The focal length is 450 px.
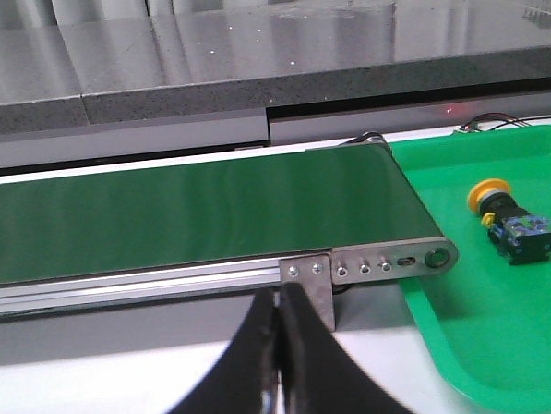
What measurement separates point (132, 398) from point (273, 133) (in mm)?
389

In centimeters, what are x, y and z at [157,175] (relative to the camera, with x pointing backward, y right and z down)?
(-40.6, -10.6, -2.9)

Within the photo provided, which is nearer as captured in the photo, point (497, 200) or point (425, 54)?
point (497, 200)

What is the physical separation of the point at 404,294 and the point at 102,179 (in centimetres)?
27.4

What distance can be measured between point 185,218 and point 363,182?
5.59 inches

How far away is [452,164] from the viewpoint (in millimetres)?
504

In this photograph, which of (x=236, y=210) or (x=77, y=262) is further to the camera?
(x=236, y=210)

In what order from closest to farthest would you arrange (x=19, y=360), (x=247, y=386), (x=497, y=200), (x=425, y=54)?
(x=247, y=386), (x=19, y=360), (x=497, y=200), (x=425, y=54)

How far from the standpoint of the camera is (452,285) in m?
0.35

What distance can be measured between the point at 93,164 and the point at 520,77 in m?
0.56

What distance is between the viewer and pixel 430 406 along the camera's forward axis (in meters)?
0.27

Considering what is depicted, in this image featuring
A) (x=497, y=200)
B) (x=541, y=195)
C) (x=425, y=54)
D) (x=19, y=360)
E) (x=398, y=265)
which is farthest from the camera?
(x=425, y=54)

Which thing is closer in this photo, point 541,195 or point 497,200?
point 497,200

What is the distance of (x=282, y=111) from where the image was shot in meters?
0.60

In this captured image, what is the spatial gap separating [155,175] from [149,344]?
148 mm

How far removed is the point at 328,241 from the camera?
30.0 centimetres

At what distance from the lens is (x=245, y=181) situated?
1.249 feet

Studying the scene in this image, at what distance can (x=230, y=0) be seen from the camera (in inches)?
43.18

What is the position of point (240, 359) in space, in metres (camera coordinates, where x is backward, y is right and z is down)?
(-0.080, -0.006, 0.026)

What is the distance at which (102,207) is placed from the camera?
366 mm

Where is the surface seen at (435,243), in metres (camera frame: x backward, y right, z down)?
(-0.290, 0.101, 0.023)

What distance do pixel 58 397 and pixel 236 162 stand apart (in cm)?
22.6

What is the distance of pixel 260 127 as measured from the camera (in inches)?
23.43
